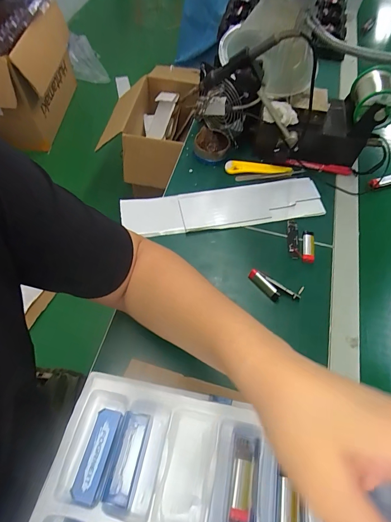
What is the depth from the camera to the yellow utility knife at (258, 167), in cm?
56.5
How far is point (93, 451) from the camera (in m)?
0.300
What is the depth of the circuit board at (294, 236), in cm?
49.9
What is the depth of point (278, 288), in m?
0.442
